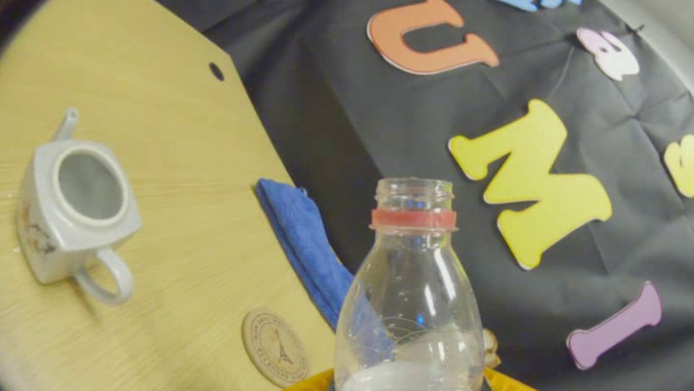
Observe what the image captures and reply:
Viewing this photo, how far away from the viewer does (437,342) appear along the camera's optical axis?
0.301 ft

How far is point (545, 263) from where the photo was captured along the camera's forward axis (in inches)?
22.60

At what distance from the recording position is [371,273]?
110mm

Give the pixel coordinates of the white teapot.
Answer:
(75, 211)

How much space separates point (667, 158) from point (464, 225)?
2.451ft

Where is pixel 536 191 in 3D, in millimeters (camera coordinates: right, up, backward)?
(422, 20, -620)

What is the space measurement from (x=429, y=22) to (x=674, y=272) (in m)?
1.099

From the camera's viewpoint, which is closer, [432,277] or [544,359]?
[432,277]

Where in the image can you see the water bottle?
(408, 342)

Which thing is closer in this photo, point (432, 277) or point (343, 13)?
point (432, 277)

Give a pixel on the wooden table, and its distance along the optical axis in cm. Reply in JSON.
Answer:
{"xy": [177, 167], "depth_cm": 37.1}

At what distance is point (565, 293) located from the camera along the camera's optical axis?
54.0 centimetres

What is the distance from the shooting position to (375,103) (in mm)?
743

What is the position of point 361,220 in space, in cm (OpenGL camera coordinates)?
(3.1, -6.2, -68.4)

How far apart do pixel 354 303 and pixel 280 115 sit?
75.5 cm

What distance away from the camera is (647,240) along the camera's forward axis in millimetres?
531

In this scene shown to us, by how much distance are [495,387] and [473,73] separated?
0.839m

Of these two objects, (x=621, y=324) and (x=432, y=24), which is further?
(x=432, y=24)

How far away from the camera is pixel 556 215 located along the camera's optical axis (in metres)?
0.595

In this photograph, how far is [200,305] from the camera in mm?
258
